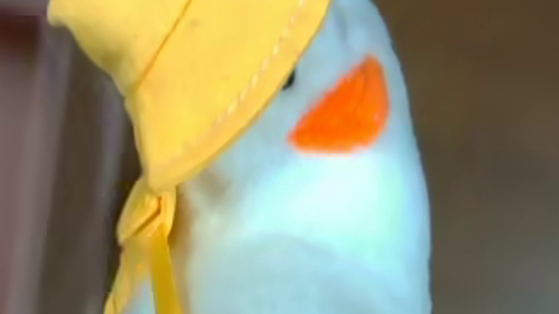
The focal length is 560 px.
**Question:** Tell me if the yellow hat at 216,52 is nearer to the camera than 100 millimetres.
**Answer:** yes

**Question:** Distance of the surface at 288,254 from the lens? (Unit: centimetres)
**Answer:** About 8.1 centimetres.

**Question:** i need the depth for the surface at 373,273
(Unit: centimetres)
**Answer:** It's roughly 8.2 centimetres from the lens.

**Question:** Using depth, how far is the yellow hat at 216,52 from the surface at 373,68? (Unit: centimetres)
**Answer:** 2.6 centimetres or so.

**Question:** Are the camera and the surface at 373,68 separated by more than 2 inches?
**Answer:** yes

